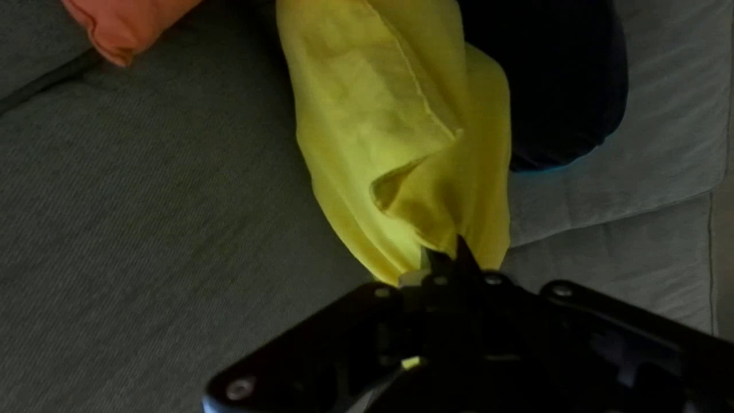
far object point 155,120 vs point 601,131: point 601,131
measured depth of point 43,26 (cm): 31.5
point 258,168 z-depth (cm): 44.7
